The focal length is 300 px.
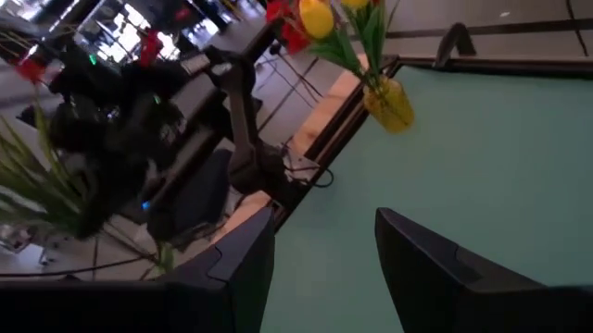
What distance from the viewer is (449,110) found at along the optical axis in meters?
0.509

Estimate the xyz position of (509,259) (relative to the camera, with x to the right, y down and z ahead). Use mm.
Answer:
(242, 106, 344)

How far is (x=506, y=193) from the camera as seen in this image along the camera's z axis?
0.384 m

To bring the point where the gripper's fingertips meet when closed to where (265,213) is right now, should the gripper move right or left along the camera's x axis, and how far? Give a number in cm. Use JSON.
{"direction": "left", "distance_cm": 2.2}

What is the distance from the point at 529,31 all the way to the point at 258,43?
1479 mm

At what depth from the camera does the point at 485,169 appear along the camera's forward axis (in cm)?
41.8

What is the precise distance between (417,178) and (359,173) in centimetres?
11.3

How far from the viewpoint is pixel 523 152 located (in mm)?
398

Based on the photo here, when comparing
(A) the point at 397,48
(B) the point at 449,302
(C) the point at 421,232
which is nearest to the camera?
(B) the point at 449,302

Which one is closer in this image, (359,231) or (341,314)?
(341,314)

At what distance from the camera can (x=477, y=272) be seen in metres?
0.062

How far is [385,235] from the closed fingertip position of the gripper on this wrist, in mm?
22

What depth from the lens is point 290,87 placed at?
2926 millimetres

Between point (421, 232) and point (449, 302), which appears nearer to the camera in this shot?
point (449, 302)

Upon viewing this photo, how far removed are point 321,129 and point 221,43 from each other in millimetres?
787

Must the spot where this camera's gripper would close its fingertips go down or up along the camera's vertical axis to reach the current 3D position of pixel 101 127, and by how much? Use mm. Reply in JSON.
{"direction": "up", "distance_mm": 64}

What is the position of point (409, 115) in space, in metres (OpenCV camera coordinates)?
(0.197, -0.094, 0.541)

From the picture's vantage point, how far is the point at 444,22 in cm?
201.7

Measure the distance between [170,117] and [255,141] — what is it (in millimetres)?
169

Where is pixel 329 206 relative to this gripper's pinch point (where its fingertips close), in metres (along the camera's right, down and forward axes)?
(0.045, 0.054, 0.451)

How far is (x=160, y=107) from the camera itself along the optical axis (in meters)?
0.411

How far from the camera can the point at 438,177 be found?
457 mm

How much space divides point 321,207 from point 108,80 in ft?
1.278

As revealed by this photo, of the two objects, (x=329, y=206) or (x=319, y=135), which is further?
(x=319, y=135)

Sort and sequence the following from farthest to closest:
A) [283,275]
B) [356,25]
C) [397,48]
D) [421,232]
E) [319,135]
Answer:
[397,48] → [319,135] → [283,275] → [356,25] → [421,232]

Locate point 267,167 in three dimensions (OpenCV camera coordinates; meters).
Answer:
(-0.058, 0.001, 0.550)

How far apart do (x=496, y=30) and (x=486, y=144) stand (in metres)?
1.694
